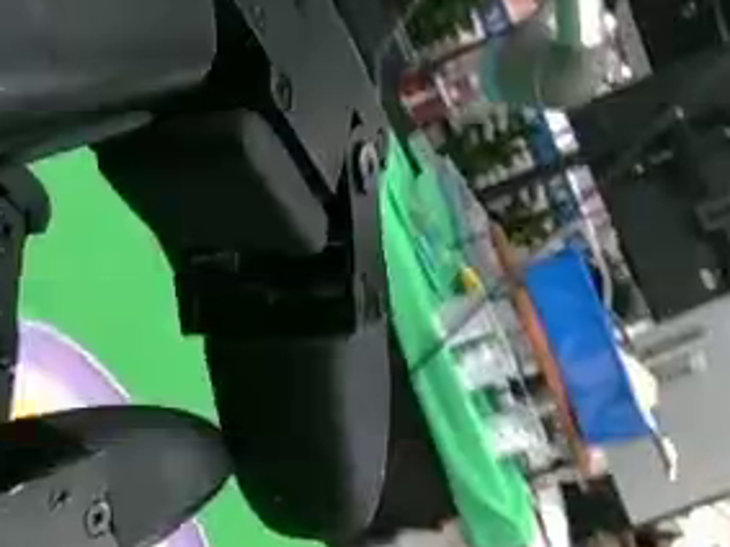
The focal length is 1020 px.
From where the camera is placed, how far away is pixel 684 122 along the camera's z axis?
2.561 m

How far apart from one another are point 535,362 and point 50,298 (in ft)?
2.772

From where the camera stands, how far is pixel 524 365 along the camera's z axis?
1.208 m

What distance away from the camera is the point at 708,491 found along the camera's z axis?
1.420m

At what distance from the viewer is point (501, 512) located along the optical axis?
1.127 m

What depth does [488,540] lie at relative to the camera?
1.142m

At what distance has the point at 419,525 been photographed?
1149mm

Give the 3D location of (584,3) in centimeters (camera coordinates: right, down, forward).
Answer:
(32.4, -40.5, 162.3)

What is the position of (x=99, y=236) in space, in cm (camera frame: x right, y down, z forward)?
(-14.1, -2.0, 53.2)

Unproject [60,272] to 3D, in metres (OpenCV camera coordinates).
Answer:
(-0.143, -0.001, 0.466)

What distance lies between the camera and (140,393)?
497mm

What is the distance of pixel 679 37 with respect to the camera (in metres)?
6.677

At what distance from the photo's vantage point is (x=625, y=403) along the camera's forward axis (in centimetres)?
120.3
